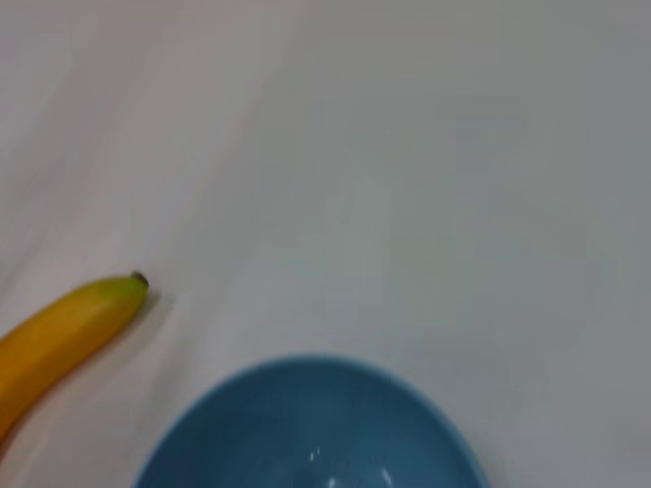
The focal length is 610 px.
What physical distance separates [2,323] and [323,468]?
0.252 m

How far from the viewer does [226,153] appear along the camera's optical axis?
16.33 inches

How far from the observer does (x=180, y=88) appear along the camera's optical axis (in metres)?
0.467

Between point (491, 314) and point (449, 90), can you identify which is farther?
point (449, 90)

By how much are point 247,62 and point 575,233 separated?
0.270m

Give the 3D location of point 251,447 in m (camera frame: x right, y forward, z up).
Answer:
(-0.035, 0.269, -0.088)

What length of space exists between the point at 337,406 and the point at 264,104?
0.237m

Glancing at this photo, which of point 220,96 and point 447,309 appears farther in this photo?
point 220,96

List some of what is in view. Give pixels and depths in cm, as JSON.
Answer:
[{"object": "bowl", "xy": [311, 433], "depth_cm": 27.2}]

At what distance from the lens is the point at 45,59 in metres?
0.555

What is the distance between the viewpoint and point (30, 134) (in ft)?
1.650

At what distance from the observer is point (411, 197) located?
34.5 cm

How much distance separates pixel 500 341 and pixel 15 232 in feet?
1.147

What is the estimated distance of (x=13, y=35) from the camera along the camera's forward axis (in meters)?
0.598

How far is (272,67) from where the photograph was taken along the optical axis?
1.457 feet

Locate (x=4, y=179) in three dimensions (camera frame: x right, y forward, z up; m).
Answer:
(-0.255, 0.484, 0.051)

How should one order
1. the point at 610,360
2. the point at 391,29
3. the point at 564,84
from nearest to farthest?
the point at 610,360, the point at 564,84, the point at 391,29

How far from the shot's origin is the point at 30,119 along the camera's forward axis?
20.24 inches
